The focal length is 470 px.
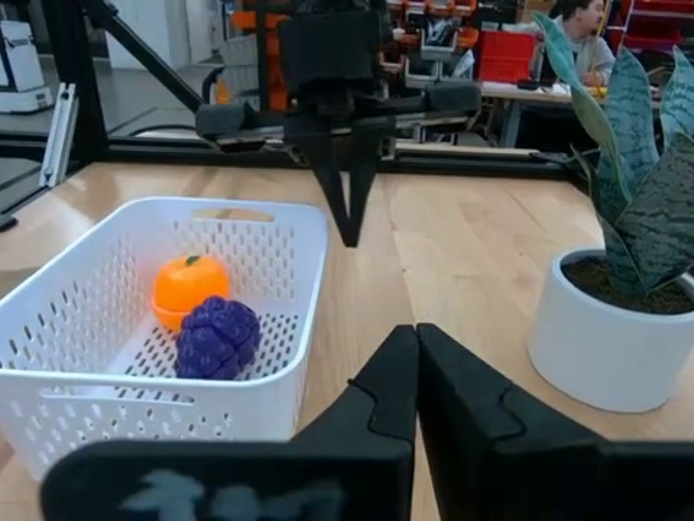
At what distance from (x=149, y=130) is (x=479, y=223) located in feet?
1.885

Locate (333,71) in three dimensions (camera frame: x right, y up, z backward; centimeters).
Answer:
(-0.7, 10.2, -25.4)

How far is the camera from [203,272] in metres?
0.336

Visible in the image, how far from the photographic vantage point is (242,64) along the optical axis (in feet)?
8.120

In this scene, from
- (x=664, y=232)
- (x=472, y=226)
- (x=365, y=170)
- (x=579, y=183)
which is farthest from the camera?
(x=579, y=183)

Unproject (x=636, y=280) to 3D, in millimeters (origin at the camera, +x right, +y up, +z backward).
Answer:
(181, -12, -282)

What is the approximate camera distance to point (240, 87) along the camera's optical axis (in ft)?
8.235

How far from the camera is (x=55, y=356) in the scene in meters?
0.264

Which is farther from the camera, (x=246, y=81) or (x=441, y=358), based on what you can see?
(x=246, y=81)

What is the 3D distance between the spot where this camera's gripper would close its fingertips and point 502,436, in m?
0.052

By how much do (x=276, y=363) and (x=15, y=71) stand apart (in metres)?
4.181

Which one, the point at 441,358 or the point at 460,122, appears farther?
the point at 460,122

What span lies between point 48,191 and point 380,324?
0.453m

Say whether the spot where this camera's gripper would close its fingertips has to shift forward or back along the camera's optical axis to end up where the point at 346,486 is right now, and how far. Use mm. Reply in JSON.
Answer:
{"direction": "back", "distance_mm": 74}

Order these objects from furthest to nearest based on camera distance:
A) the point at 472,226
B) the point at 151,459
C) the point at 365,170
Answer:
the point at 472,226, the point at 365,170, the point at 151,459

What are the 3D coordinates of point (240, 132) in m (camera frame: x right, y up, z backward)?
(-0.069, 0.083, -0.308)

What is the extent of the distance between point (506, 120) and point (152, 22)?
3325 millimetres

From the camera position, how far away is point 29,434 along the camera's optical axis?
19.6cm

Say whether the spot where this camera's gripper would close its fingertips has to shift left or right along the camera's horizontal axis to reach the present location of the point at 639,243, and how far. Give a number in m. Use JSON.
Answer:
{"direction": "right", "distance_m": 0.155}

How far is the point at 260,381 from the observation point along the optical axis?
0.605 ft

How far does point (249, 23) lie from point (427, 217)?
2202 millimetres

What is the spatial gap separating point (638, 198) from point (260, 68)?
2.399 m

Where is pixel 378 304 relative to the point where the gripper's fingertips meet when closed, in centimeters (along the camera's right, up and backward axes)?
(1.1, -1.7, -27.8)

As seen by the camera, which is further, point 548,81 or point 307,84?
point 548,81

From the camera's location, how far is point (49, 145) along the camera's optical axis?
0.597 m

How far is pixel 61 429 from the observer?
0.191 meters

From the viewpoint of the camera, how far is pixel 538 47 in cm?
201.5
